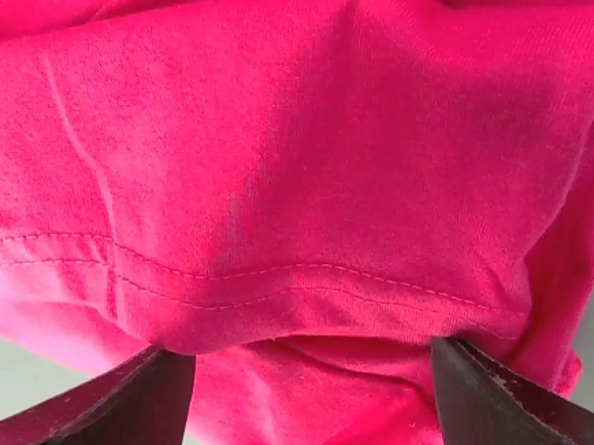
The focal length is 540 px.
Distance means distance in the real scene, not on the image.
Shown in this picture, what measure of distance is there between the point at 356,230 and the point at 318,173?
15 mm

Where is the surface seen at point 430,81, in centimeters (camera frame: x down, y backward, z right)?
(-2.5, -9.7, 2.4)

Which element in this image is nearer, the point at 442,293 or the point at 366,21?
the point at 366,21

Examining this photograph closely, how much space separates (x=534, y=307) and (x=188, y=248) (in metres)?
0.08

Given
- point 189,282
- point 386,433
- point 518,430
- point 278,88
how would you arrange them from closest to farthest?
point 518,430, point 278,88, point 189,282, point 386,433

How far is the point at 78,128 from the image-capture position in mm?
117

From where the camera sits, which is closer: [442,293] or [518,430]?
[518,430]

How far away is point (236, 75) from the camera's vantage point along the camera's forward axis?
0.338 ft

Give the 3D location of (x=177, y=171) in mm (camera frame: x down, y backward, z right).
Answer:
(-10, -114, -25)

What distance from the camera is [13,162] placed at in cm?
12.6

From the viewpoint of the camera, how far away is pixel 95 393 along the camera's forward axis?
0.10 metres

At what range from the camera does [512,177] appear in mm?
101

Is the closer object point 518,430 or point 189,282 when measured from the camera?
point 518,430

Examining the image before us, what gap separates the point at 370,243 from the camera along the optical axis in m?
0.12

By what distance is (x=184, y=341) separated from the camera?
13.0 centimetres

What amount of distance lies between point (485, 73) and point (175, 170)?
0.207ft

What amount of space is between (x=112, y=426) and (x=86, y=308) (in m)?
0.07

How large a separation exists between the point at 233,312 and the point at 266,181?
3.5 cm

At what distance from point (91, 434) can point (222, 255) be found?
0.162ft

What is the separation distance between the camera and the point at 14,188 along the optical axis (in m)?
0.13

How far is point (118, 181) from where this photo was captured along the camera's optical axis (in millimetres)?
121

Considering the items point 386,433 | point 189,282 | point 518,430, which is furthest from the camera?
point 386,433

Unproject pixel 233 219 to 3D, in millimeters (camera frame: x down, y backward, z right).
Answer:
(0, -116, -13)
